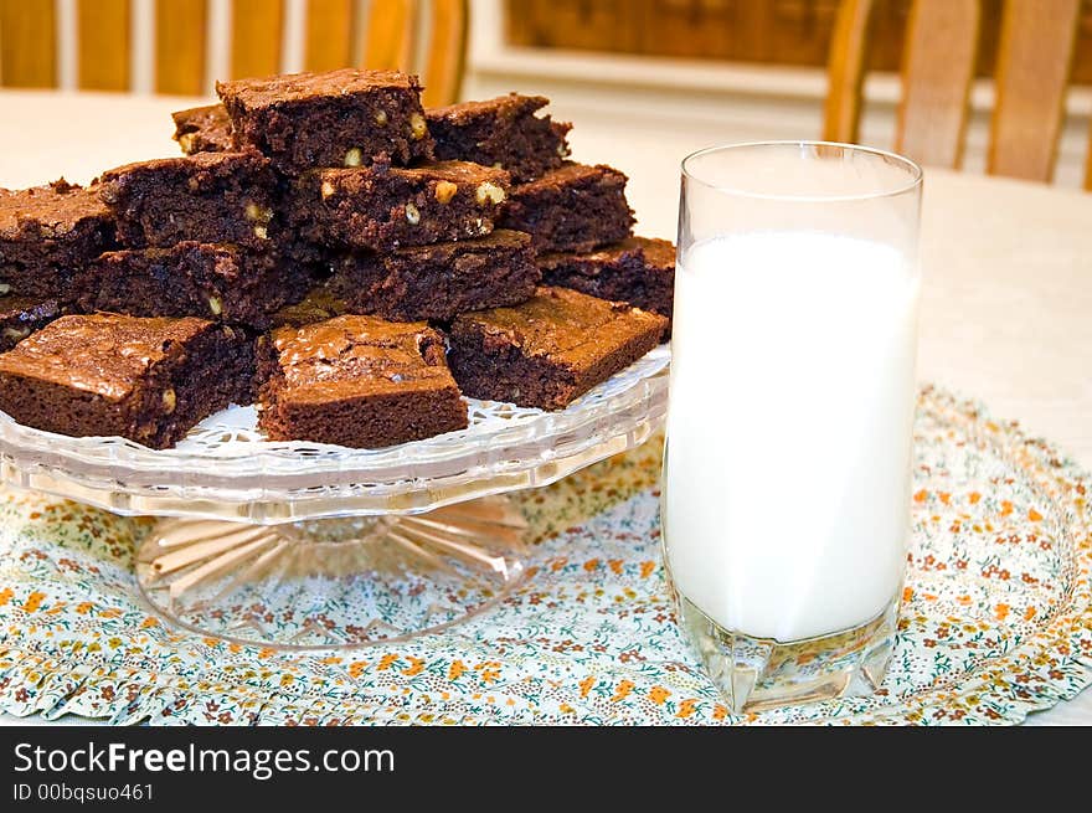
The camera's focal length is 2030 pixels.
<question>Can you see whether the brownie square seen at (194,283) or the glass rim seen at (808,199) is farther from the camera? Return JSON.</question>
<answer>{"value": "brownie square"}</answer>
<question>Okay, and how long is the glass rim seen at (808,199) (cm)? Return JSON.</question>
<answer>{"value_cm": 6.3}</answer>
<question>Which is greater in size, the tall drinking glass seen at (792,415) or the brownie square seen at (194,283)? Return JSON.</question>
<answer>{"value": "tall drinking glass"}</answer>
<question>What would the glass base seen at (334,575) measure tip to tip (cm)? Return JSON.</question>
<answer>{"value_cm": 12.0}</answer>
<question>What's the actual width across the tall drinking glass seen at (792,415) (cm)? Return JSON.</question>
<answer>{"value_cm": 6.4}</answer>
